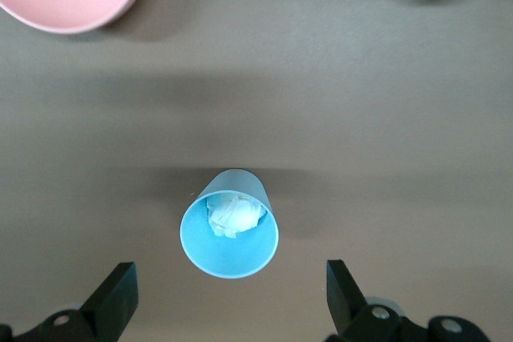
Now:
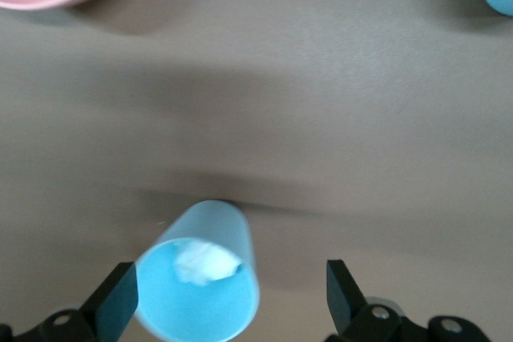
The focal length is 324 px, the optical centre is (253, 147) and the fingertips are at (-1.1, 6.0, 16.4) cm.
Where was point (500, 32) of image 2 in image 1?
[451, 2]
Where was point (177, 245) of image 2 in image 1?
[208, 208]
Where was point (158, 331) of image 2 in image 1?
[204, 270]
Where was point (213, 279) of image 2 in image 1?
[241, 230]
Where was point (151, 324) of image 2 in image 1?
[197, 265]
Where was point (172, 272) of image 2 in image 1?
[208, 228]
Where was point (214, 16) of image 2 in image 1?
[216, 17]
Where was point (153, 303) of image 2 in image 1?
[196, 252]
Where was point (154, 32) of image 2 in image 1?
[169, 37]
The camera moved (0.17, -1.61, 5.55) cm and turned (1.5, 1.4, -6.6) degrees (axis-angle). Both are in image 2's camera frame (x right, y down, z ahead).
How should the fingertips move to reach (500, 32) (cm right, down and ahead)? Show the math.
In image 1: (451, 2)
Lens distortion: small
Without the rotation = (451, 2) rotated by (-1.5, -1.4, 6.6) degrees = (453, 37)
Parallax in x = 453 - 500 = -47 px
Pixels from centre = 453 - 253 = 200 px
Depth = (focal length * move right - pixels from centre * move ahead) / parallax = (324 * 0.17 - 200 * 5.55) / (-47) = (55.08 - 1110) / (-47) = -1054.92 / (-47) = 22.4 cm
Right of the camera: about 17.3 cm
Down from the camera: about -8.0 cm
From the fingertips = (right, down, depth) - fingertips = (17.3, -8.0, 22.4) - (-1.1, 6.0, 16.4) = (18.4, -14.0, 6.0) cm
Between the fingers? no
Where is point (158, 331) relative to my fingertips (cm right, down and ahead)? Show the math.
In image 1: (204, 270)
Lens distortion: small
Without the rotation = (204, 270) rotated by (-1.5, -1.4, 6.6) degrees = (181, 273)
Parallax in y = 273 - 331 = -58 px
Pixels from centre = 273 - 147 = 126 px
Depth = (focal length * move down - pixels from centre * move ahead) / parallax = (324 * (-1.61) - 126 * 5.55) / (-58) = (-521.64 - 699.3) / (-58) = -1220.94 / (-58) = 21.1 cm
Right of the camera: about -6.2 cm
Down from the camera: about 12.2 cm
From the fingertips = (right, down, depth) - fingertips = (-6.2, 12.2, 21.1) - (-1.1, 6.0, 16.4) = (-5.1, 6.2, 4.7) cm
Between the fingers? no
